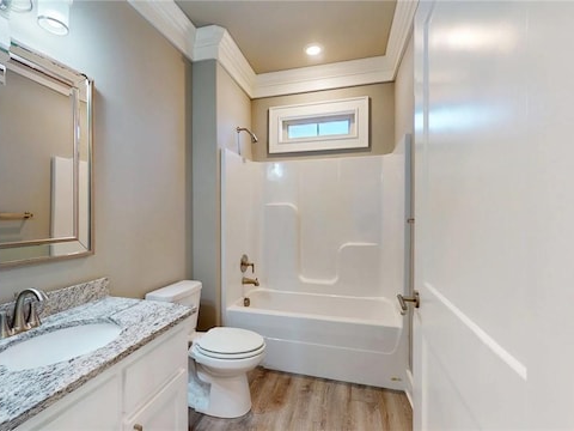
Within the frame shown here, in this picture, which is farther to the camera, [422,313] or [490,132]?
[422,313]

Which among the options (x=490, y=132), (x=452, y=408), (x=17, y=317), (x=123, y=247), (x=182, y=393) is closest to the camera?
(x=490, y=132)

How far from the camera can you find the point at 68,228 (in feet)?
4.49

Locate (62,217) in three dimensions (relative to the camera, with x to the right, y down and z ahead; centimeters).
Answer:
(-101, 1, 134)

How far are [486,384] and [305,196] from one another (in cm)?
250

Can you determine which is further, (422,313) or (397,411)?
(397,411)

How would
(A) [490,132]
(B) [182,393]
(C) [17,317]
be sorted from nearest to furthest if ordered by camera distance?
(A) [490,132] < (C) [17,317] < (B) [182,393]

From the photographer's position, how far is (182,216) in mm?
2258

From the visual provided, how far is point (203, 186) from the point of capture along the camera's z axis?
7.79 ft

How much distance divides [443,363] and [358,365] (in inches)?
59.8

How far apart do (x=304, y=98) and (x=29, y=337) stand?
2787mm

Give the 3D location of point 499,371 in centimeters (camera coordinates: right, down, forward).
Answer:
(38, 28, 58)

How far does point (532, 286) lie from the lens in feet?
1.58

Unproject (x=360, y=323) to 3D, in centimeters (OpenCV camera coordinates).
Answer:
(51, 76, 223)

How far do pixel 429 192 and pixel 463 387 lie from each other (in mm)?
546

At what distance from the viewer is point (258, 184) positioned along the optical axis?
313 cm

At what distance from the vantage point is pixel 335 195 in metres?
2.98

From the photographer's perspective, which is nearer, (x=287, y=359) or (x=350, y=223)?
(x=287, y=359)

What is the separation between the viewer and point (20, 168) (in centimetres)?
117

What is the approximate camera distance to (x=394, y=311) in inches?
101

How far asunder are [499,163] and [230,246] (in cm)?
212

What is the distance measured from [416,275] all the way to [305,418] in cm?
123

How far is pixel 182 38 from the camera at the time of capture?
2.18 meters
